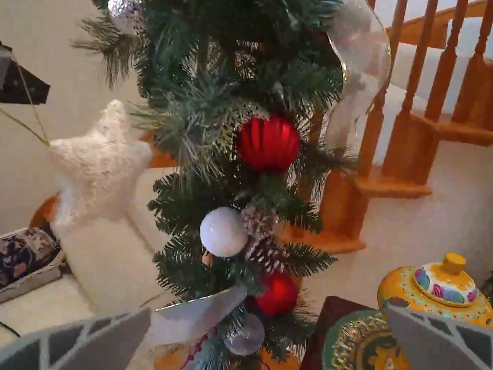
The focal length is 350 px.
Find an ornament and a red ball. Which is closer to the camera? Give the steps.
Ornament: at (222, 233), depth ≈ 47.3 cm
Red ball: at (267, 143), depth ≈ 40.0 cm
Comparison: 40.0 < 47.3
Answer: red ball
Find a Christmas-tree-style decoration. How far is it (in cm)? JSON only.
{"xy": [229, 53], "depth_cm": 39.6}
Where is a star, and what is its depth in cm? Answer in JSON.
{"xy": [100, 166], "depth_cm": 29.9}
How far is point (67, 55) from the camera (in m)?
1.438
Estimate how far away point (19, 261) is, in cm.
142.9
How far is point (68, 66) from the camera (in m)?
1.462
